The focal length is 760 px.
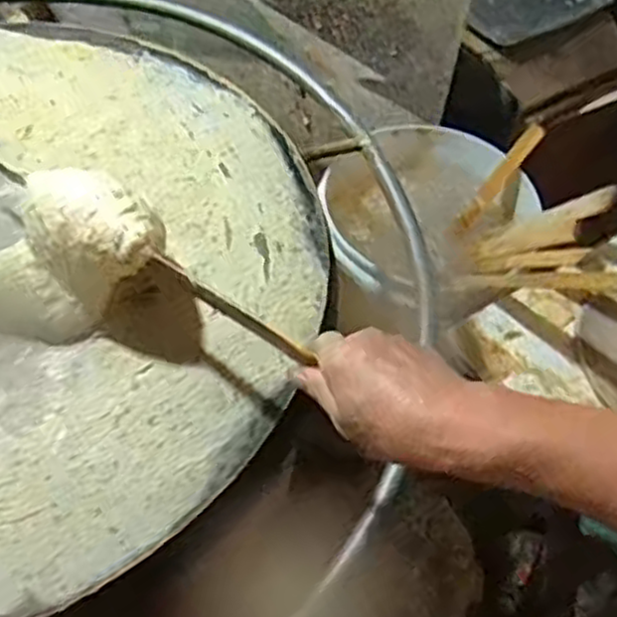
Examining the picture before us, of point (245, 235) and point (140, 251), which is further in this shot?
point (245, 235)

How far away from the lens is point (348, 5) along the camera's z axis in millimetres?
1024

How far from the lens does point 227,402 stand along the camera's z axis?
584mm

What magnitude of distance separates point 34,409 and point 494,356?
1.566 ft

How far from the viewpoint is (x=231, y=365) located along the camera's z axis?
607mm

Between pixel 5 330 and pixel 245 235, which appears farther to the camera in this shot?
pixel 245 235

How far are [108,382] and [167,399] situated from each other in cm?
4.7

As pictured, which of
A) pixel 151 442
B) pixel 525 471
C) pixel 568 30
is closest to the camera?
pixel 525 471

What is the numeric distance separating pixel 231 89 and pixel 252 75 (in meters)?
0.358

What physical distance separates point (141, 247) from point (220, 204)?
0.528ft

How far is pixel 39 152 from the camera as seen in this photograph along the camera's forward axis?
727 mm

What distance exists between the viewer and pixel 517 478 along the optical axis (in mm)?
400

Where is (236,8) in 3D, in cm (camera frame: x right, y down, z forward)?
(-10.1, -42.5, 105.3)

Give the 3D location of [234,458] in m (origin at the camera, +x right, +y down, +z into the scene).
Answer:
(-0.053, 0.107, 0.562)

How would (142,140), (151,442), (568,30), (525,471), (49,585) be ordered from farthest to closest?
1. (568,30)
2. (142,140)
3. (151,442)
4. (49,585)
5. (525,471)

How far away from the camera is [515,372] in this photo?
0.828m

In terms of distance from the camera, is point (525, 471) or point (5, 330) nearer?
point (525, 471)

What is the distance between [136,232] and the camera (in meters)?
0.554

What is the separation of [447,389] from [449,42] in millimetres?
746

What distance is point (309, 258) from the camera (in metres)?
0.672

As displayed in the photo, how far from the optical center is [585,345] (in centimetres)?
83.7

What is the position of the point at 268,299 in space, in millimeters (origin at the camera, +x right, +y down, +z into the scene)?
(-33, -8, 645)

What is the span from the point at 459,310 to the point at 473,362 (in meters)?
0.091
